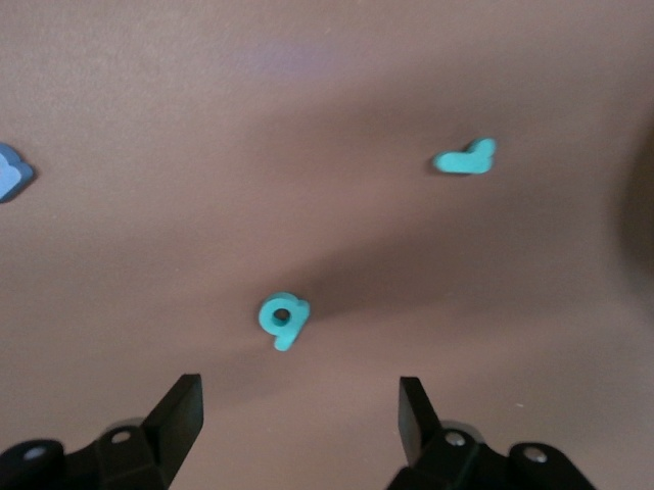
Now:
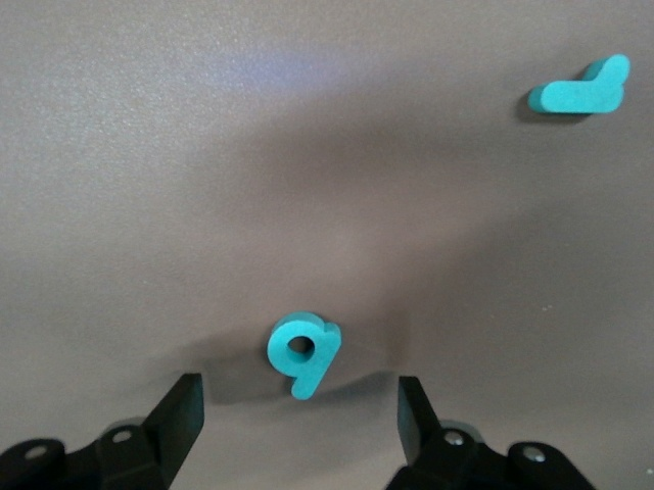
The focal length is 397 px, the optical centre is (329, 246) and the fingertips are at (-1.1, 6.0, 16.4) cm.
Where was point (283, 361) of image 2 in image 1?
[269, 325]
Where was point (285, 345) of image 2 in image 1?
[271, 314]
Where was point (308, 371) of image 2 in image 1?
[285, 332]
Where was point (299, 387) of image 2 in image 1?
[280, 342]
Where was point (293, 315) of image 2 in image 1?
[278, 294]
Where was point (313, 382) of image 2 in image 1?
[289, 339]
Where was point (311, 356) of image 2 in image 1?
[288, 322]
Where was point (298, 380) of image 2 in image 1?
[279, 338]
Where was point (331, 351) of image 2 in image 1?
[302, 319]
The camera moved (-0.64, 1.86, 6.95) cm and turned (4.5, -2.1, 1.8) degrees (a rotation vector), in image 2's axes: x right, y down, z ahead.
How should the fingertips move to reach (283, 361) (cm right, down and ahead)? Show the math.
Same point in image 1: (269, 325)
Lens distortion: small
With the camera's turn undone = (269, 325) rotated by (-4.5, 2.1, -1.8) degrees = (286, 359)
Parallax in x = 286 - 283 = 3 px, too small to triangulate
Depth: about 14.7 cm
Right of the camera = (x - centre x) * depth / focal length = (283 - 329) * 14.7 / 397 = -1.7 cm
Down from the camera = (y - centre y) * depth / focal length = (361 - 246) * 14.7 / 397 = 4.3 cm
From the fingertips = (right, down, depth) - fingertips = (-1.7, 4.3, 14.7) - (-1.1, 6.0, 16.4) = (-0.6, -1.7, -1.7) cm
Would the fingertips close on that exact spot? no
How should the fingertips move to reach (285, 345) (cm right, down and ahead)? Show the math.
Same point in image 1: (271, 314)
Lens distortion: small
With the camera's turn undone = (271, 314) rotated by (-4.5, 2.1, -1.8) degrees = (288, 348)
Parallax in x = 288 - 285 = 3 px, too small to triangulate
Depth: about 14.6 cm
Right of the camera = (x - centre x) * depth / focal length = (285 - 329) * 14.6 / 397 = -1.6 cm
Down from the camera = (y - centre y) * depth / focal length = (345 - 246) * 14.6 / 397 = 3.6 cm
From the fingertips = (right, down, depth) - fingertips = (-1.6, 3.6, 14.6) - (-1.1, 6.0, 16.4) = (-0.5, -2.4, -1.8) cm
Would the fingertips close on that exact spot? no
